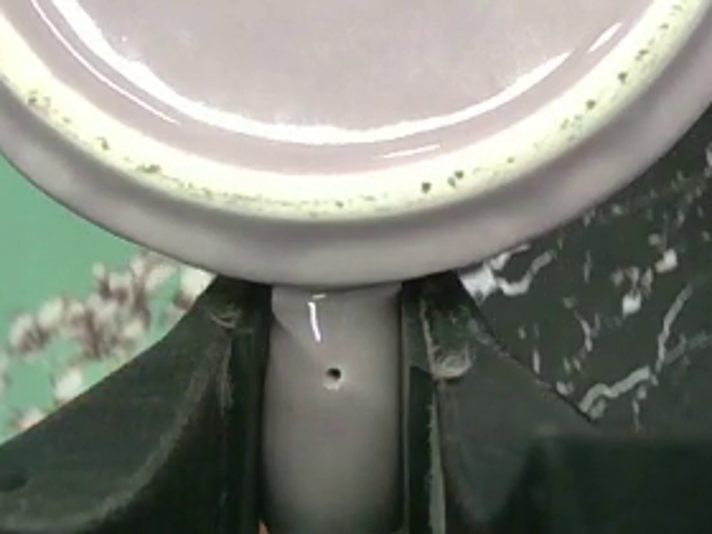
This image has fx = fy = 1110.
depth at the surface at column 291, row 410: 101mm
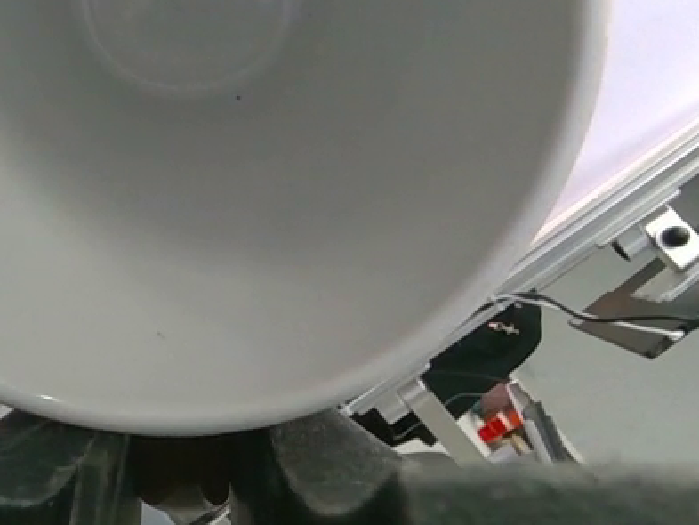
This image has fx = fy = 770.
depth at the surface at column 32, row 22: 118mm
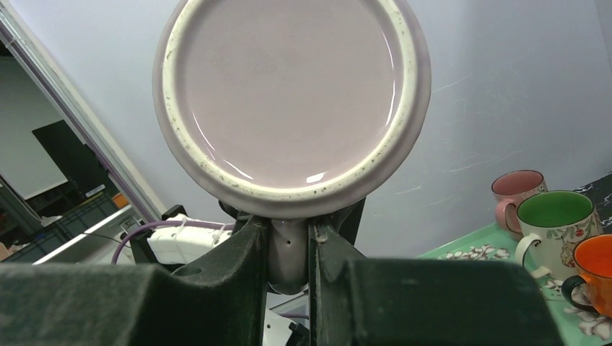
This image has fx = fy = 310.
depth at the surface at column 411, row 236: 768mm
